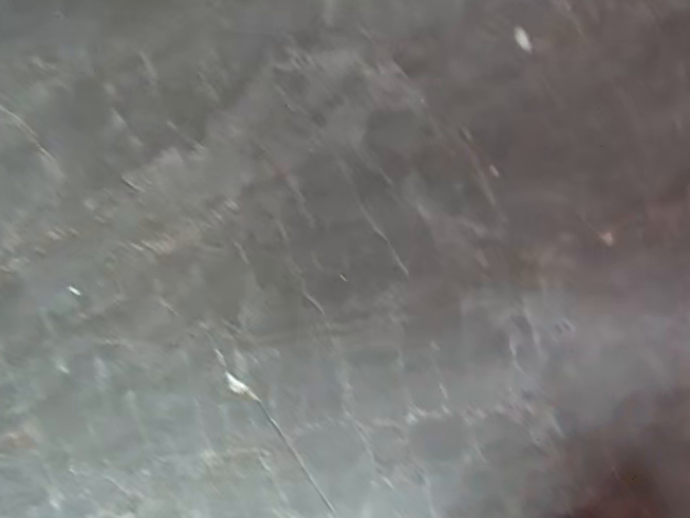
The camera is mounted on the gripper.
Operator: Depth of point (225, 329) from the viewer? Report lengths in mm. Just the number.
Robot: 235
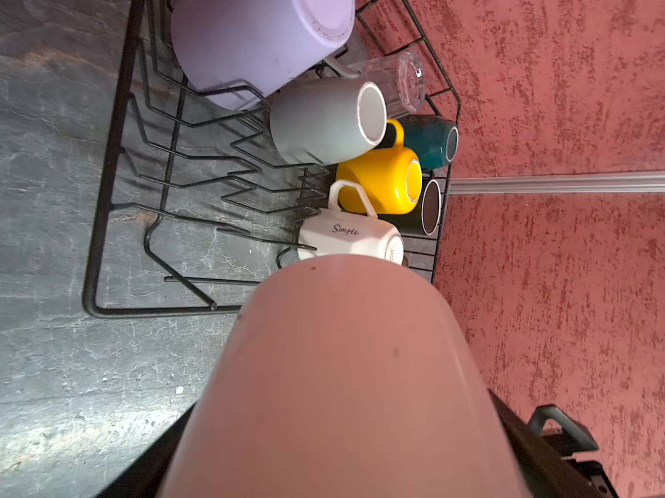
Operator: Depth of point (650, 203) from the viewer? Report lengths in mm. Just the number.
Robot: 602
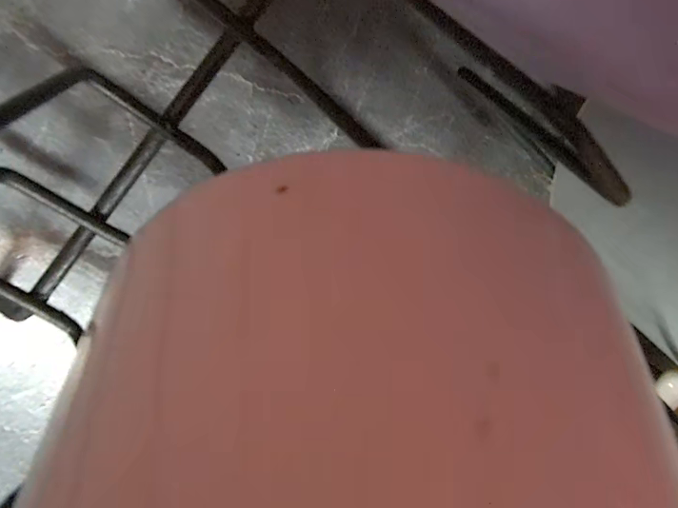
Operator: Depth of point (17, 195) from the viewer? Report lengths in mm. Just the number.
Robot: 155
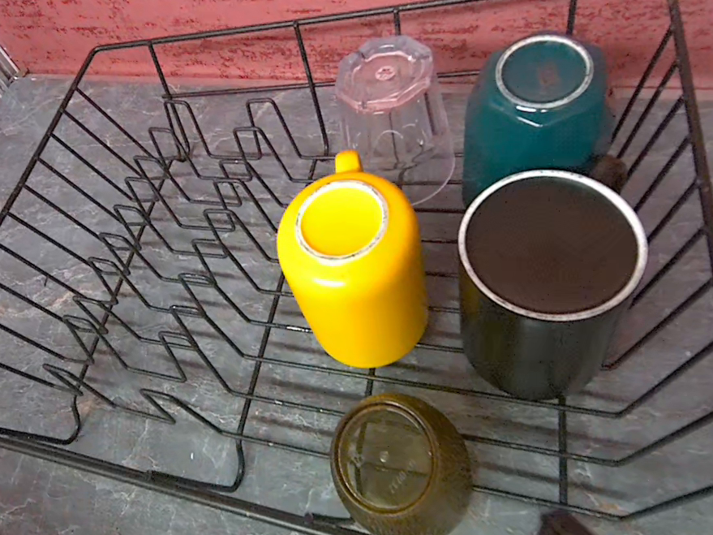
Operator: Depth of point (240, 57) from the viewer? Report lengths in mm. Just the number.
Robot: 586
